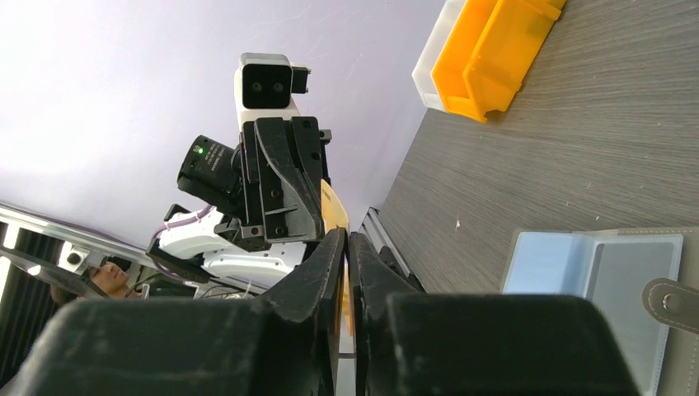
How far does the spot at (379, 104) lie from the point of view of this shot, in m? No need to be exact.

approximately 0.78 m

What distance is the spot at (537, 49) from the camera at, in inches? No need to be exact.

approximately 17 in

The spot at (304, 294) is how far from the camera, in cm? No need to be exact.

approximately 8 cm

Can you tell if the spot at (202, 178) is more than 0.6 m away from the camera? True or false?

false

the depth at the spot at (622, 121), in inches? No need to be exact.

approximately 11 in

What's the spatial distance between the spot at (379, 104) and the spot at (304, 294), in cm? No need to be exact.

approximately 73 cm

